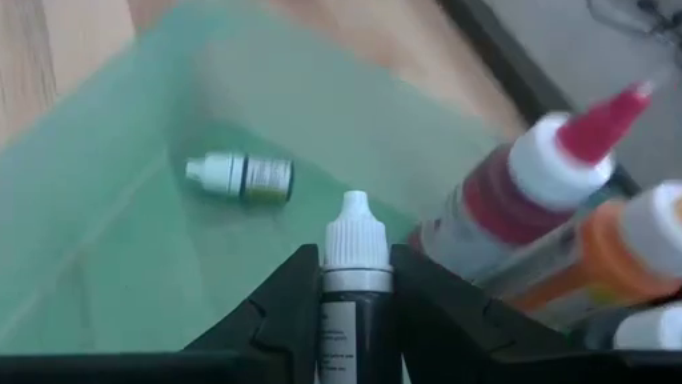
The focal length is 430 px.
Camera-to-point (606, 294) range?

6.1 inches.

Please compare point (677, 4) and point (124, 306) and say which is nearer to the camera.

Point (124, 306).

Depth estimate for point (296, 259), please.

3.8 inches.

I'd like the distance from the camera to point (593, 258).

6.0 inches.

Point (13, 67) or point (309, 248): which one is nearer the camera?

Point (309, 248).

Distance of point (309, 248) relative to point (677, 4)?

120.8 inches.

